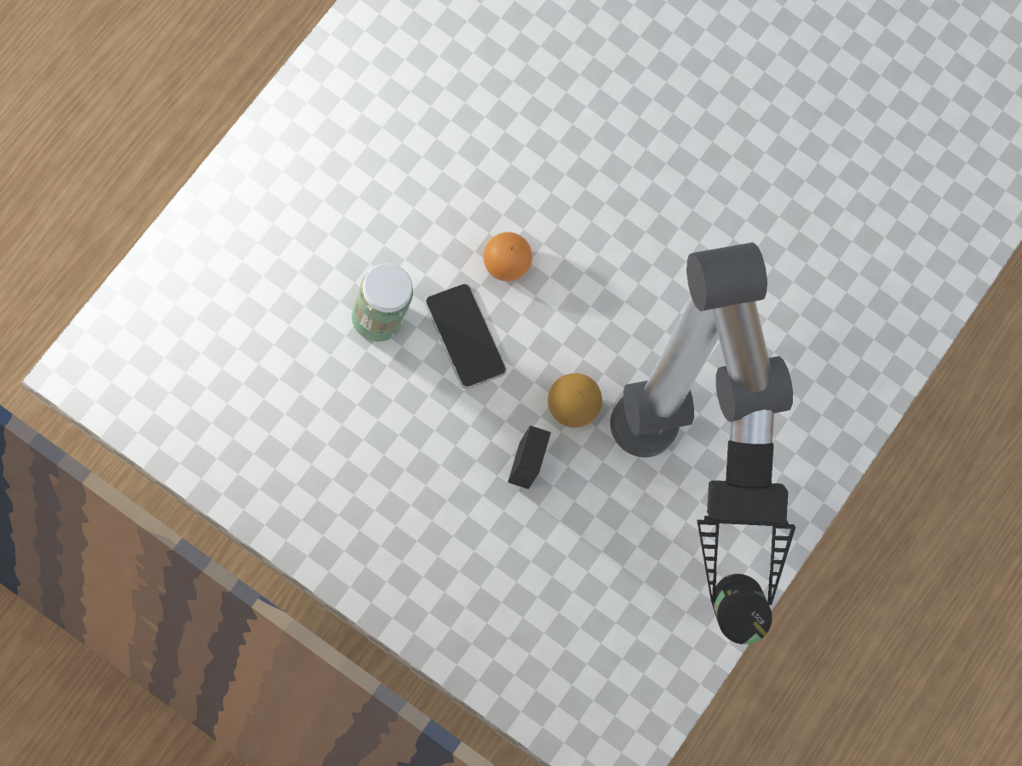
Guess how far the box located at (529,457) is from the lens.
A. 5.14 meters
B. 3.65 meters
B
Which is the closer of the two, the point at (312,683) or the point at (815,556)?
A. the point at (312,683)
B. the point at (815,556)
A
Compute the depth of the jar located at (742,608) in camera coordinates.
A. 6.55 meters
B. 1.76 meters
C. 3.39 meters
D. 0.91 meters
C
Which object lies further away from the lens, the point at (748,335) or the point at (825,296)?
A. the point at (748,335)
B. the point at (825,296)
B
